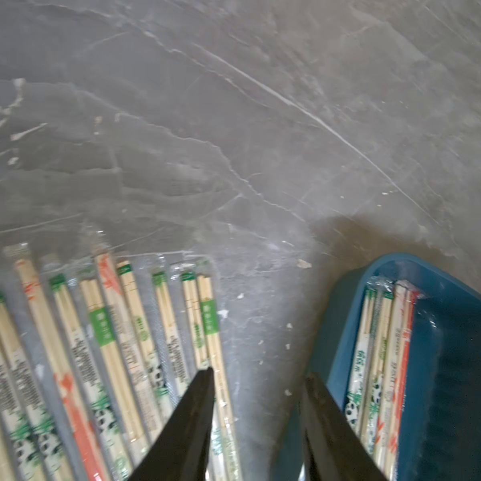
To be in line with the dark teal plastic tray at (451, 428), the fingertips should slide 18.7 cm to the right.
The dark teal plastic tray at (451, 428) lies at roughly 25.0 cm from the camera.
